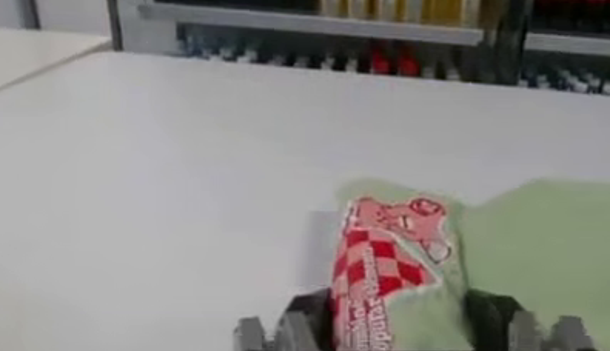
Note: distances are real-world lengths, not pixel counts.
The straight-line distance between the spot at [319, 125] and the spot at [57, 294] is 24.1 cm.
The straight-line distance between the spot at [230, 317] and the spot at [168, 60] is 42.5 cm.
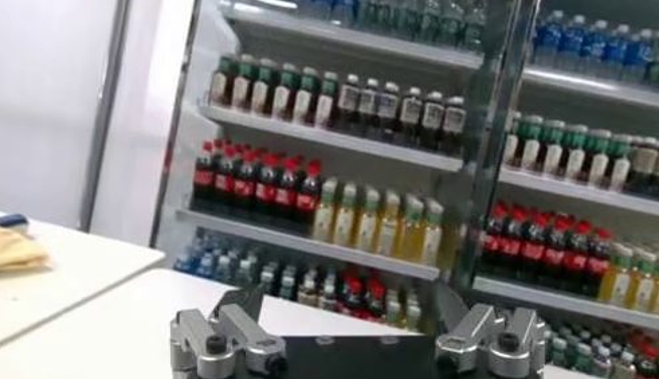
The straight-line distance between the spot at [47, 333] and the spot at [381, 234] is 105.3 cm.
The straight-line distance between the spot at [322, 272] and the spot at [146, 315] is 106.0 cm.
